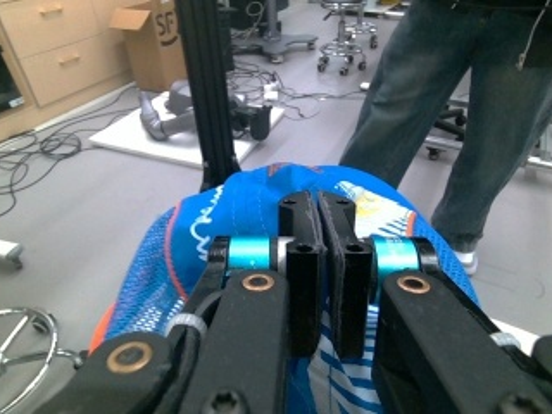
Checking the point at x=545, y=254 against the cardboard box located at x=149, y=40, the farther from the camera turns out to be the cardboard box located at x=149, y=40.
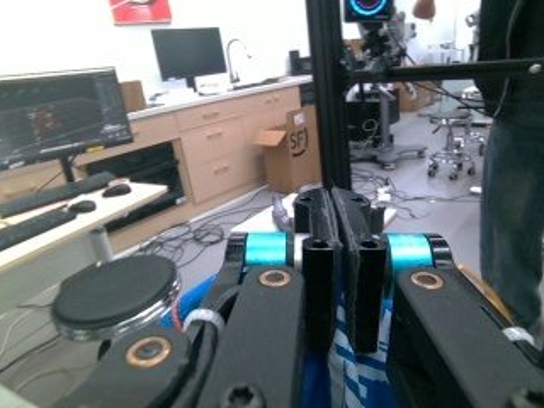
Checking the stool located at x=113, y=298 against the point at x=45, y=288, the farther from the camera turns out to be the point at x=45, y=288.
